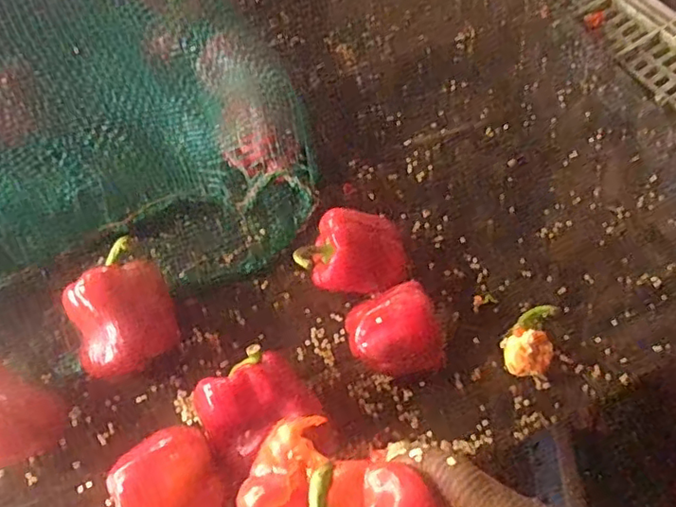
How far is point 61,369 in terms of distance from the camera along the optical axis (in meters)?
0.494

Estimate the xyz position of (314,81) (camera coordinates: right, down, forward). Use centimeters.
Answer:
(-2.6, -19.0, 64.5)

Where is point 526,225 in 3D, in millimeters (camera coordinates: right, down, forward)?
(185, -27, 571)

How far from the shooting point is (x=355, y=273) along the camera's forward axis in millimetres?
489

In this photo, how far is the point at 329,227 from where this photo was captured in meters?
0.497

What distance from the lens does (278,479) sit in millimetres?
347

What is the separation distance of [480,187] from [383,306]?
0.655 feet

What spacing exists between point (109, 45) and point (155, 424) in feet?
1.207

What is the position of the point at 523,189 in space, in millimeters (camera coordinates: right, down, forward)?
(187, -64, 588)

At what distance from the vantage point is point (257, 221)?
564mm

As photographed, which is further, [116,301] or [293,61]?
[293,61]

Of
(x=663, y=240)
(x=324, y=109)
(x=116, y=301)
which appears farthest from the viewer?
(x=324, y=109)

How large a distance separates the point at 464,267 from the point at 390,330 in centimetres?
13.4

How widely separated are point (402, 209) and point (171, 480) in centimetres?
32.1

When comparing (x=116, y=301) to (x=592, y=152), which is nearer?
(x=116, y=301)

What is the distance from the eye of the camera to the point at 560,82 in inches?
25.66

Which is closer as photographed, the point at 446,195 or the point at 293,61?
the point at 446,195

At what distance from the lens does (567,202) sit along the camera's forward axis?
58.0cm

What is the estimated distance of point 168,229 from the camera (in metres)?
0.559

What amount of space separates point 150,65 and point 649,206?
20.29 inches

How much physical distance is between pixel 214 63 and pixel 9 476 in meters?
0.404

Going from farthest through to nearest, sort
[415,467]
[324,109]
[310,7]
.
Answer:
[310,7]
[324,109]
[415,467]

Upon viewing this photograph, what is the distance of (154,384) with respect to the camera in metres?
0.494
